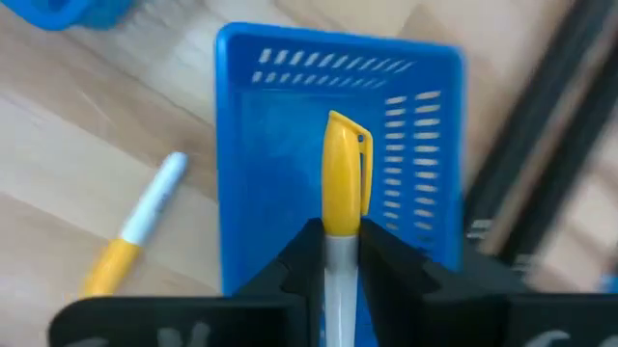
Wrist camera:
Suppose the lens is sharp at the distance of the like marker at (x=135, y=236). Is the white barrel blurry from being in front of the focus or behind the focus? in front of the focus
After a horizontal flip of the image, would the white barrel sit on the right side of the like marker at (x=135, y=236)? no
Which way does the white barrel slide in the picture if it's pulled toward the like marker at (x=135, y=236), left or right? left
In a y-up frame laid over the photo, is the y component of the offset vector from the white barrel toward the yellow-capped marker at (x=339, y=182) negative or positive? positive
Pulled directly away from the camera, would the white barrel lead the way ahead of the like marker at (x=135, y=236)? no
